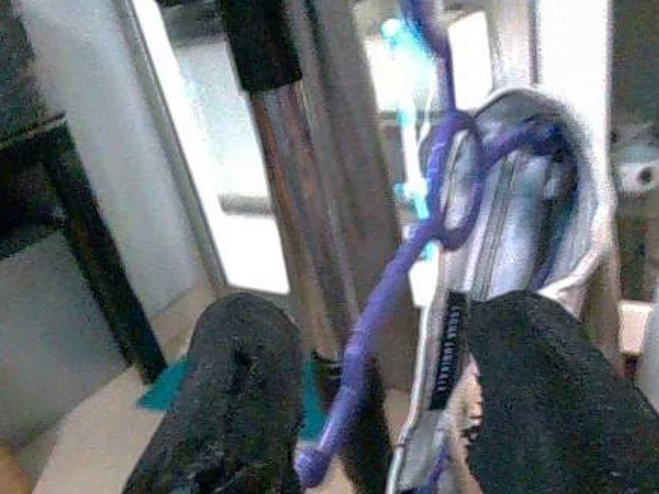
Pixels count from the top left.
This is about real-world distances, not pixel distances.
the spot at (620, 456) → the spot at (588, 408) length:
0.007m
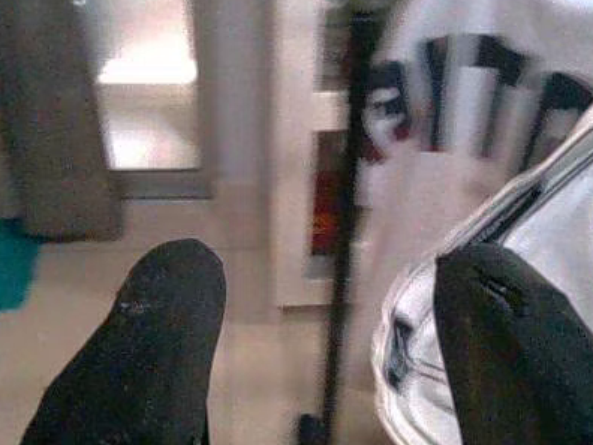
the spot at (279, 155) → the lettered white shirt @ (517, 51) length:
0.542m
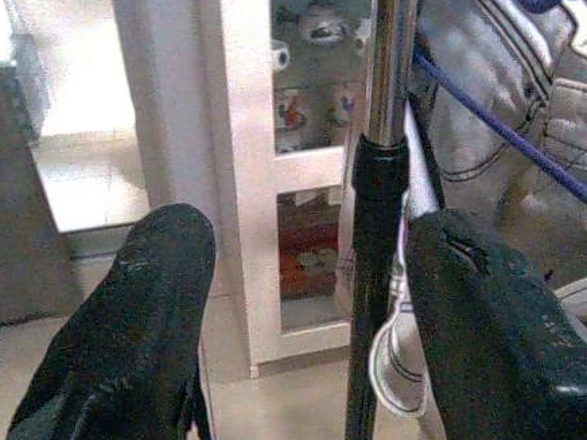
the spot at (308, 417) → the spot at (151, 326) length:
0.968m
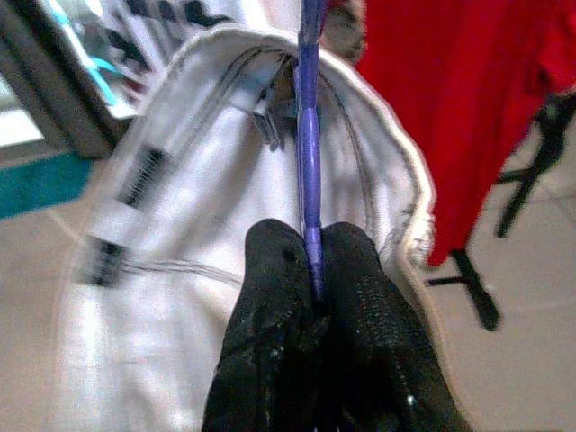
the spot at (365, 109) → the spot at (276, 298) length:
0.064m
